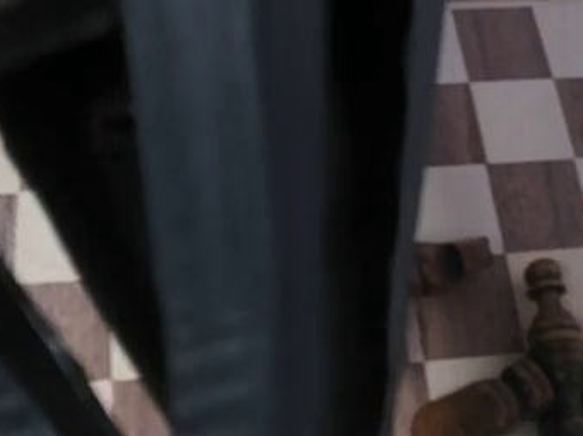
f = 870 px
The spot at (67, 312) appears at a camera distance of 0.249 m.
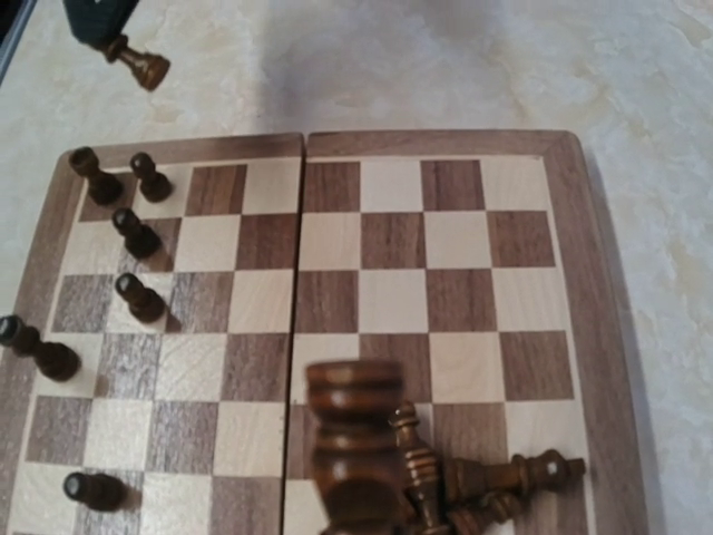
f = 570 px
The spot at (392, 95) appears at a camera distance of 0.337 m.
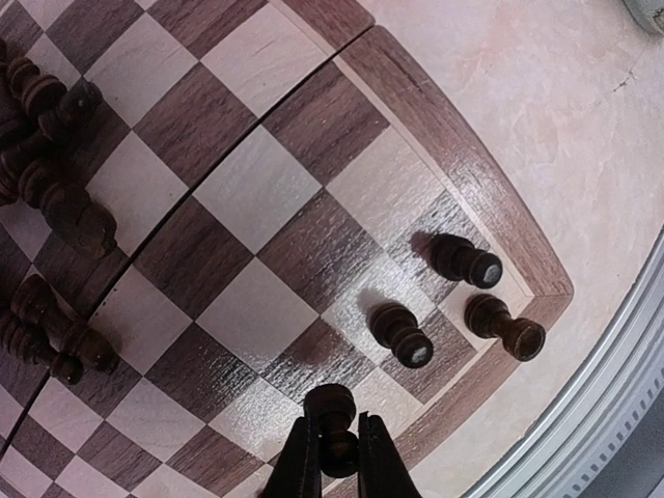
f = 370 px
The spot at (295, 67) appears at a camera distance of 0.107 m.
